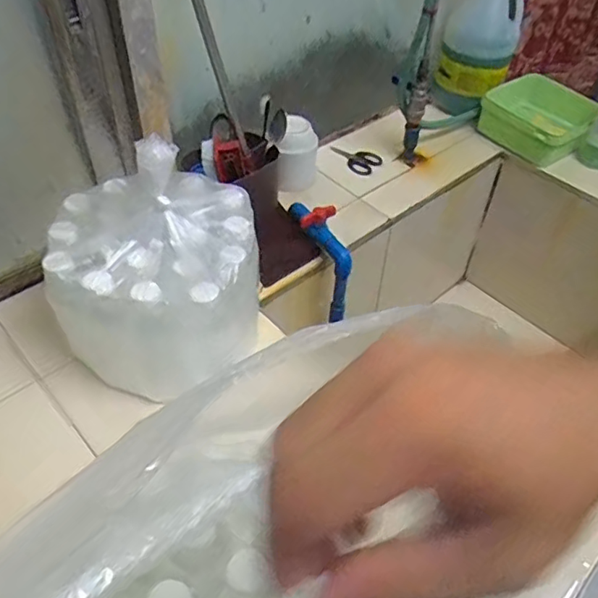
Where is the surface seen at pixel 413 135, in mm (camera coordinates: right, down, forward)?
(235, -336, 1129)

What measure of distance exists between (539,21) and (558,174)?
70.8 cm

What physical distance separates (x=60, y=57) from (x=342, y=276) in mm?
506

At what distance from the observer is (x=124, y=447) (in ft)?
0.82

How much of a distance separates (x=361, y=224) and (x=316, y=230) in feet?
0.53

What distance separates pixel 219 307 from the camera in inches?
24.52

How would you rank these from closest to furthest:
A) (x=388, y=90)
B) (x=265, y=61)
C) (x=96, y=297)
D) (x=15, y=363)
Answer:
(x=96, y=297) → (x=15, y=363) → (x=265, y=61) → (x=388, y=90)

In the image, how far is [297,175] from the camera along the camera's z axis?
1.01 metres

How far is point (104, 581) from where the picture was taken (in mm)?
291

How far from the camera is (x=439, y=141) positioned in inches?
46.27

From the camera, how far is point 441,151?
1182 millimetres

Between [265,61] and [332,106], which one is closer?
[265,61]

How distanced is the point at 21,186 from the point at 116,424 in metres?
0.36

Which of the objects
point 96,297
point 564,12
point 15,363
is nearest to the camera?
point 96,297

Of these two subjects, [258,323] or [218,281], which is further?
[258,323]

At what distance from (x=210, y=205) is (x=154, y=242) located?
0.11m

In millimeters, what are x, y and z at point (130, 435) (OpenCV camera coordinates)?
(-77, 62, 252)

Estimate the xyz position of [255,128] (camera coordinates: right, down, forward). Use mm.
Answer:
(-73, -283, 917)

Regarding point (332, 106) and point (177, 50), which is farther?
point (332, 106)

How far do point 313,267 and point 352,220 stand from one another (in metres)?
0.18

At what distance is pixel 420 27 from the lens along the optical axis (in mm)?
957

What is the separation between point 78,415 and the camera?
691mm

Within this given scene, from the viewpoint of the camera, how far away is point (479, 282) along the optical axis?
1368 millimetres
